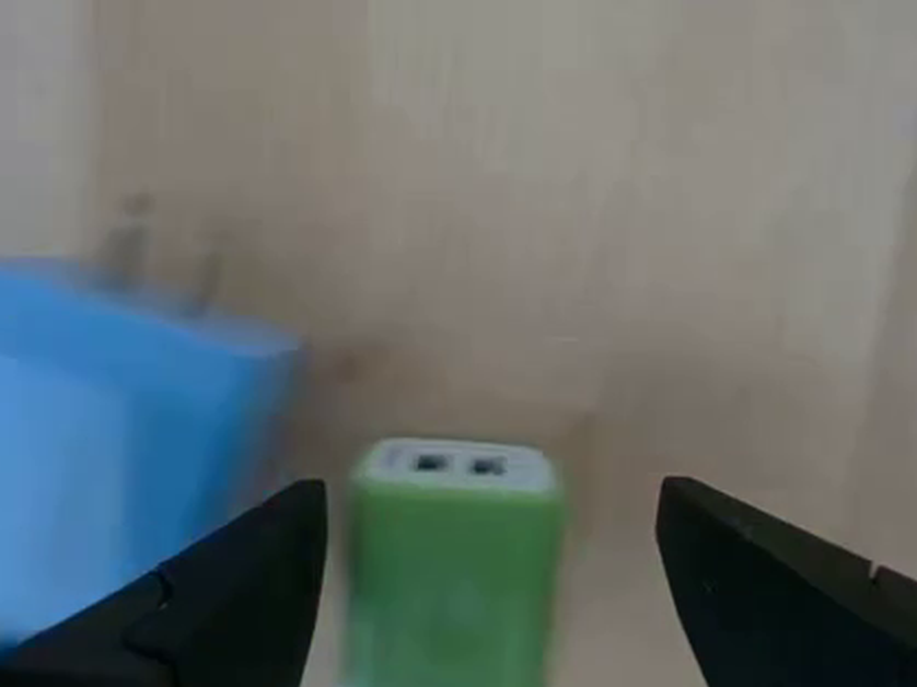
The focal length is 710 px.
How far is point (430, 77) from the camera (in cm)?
11.8
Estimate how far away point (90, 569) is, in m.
0.10
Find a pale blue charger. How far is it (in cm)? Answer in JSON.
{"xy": [77, 473], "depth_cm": 10.3}
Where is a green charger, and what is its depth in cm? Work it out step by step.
Position in the image: (449, 589)
Edges: (346, 608), (552, 619)
Size in the image = √((552 - 346)² + (619 - 608)²) = 206 px
Actual size ≈ 2.9 cm
Distance = focal length · actual size / size in the image = 710 · 2.9 / 206 = 10.0 cm
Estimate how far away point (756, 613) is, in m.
0.08
